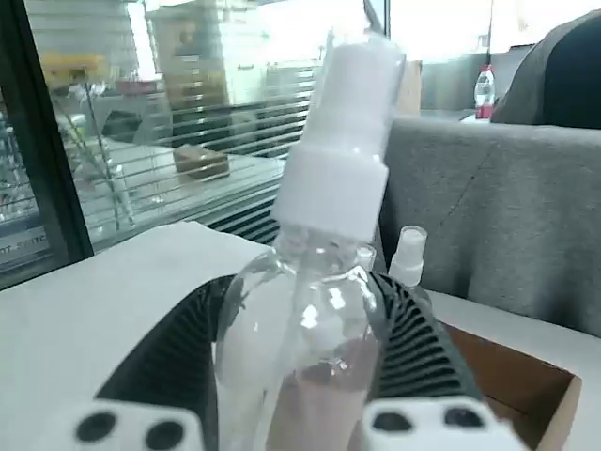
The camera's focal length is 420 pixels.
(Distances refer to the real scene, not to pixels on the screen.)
| d(the spot at pixel (192,207), the spot at pixel (38,198)) | 30 centimeters |
| which nearer the spot at pixel (225,54) or the spot at pixel (122,61) | the spot at pixel (122,61) |
| farther from camera (the spot at pixel (38,198) vs the spot at pixel (282,345)) | the spot at pixel (38,198) |
| the spot at pixel (420,146) to the spot at pixel (225,54) dist | 64 centimeters |
| depth of the spot at pixel (412,421) | 8 centimeters |
